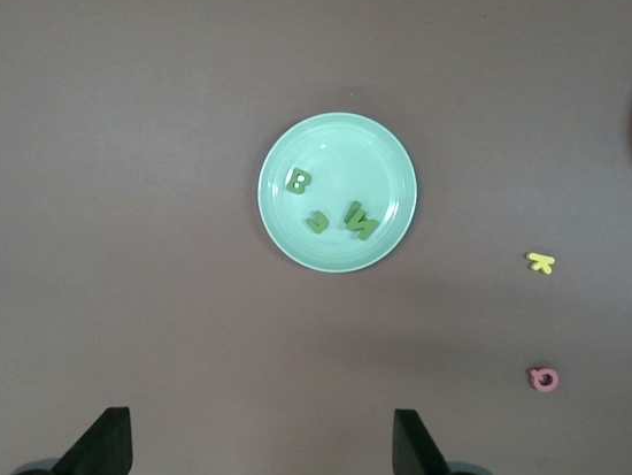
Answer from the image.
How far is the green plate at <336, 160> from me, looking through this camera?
The camera is 57.5 cm from the green plate at <336, 160>.
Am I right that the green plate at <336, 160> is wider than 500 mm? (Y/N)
N
